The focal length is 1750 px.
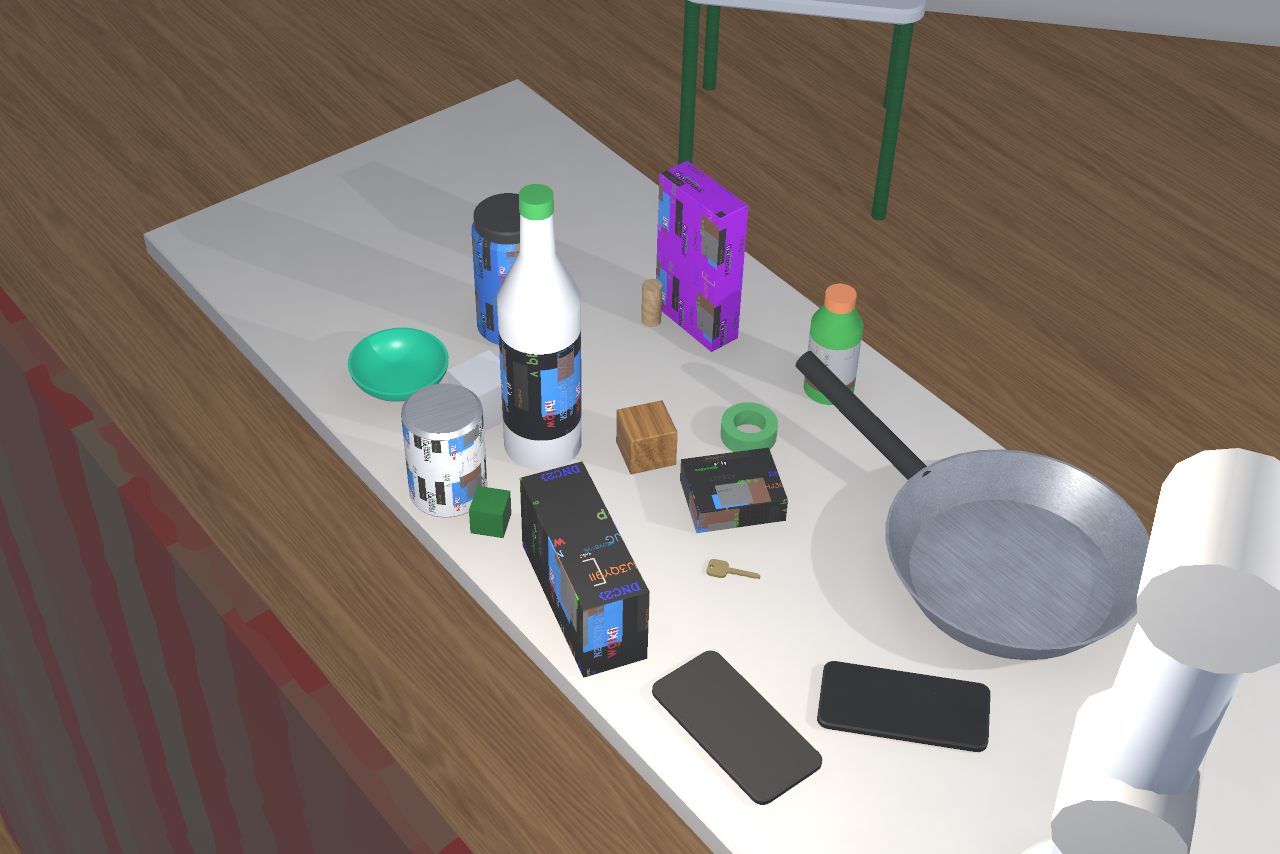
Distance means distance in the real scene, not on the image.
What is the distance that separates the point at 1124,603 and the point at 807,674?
293 millimetres

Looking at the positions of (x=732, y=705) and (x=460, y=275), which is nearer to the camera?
(x=732, y=705)

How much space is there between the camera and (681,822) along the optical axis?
94.49 inches

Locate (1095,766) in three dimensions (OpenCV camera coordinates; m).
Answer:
(0.308, 0.230, 1.184)

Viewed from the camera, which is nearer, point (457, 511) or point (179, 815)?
point (179, 815)

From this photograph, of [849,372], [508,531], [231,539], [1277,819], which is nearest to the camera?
[1277,819]

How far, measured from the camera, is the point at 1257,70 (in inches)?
148.58

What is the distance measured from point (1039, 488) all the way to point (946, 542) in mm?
110

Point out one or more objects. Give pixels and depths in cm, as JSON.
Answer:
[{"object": "phone", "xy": [904, 706], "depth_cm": 148.4}, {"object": "box", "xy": [700, 254], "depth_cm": 174.6}]

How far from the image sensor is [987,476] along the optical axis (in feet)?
5.441

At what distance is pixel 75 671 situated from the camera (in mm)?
1256

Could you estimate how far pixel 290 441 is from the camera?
291.1 cm

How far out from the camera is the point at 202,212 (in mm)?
1963

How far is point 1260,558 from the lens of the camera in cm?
99.0

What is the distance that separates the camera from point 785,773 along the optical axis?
4.703 feet

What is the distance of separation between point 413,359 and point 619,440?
0.800ft

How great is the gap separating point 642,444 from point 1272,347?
1.860m

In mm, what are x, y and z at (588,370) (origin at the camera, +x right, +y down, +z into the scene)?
(-53, -58, 1789)
